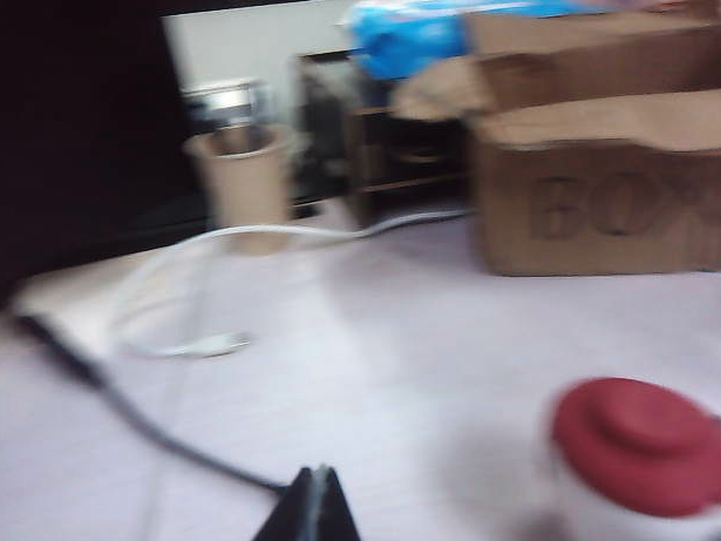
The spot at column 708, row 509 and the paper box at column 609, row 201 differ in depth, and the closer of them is the spot at column 708, row 509.
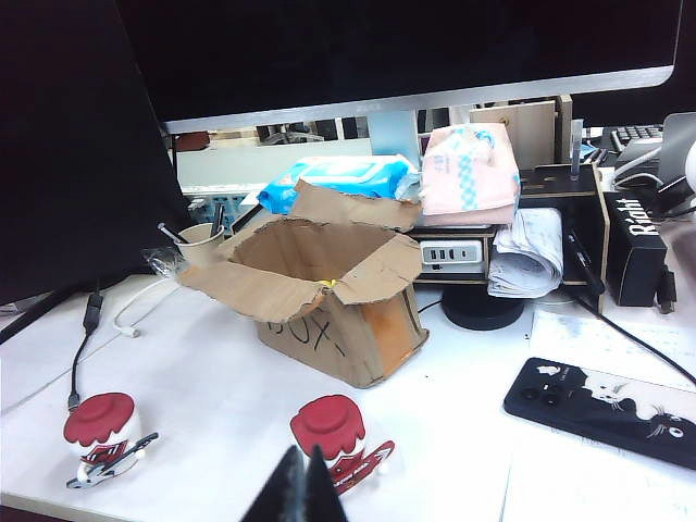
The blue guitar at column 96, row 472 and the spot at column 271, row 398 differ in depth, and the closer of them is the blue guitar at column 96, row 472.
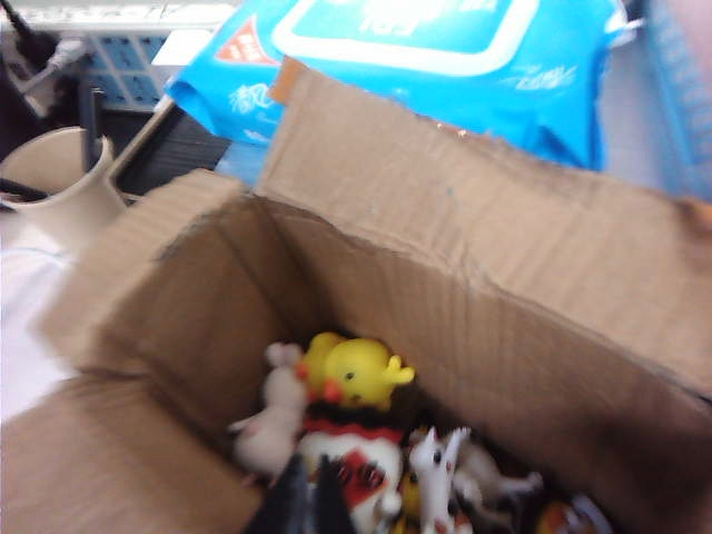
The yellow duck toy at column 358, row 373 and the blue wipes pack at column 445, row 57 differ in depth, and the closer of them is the blue wipes pack.
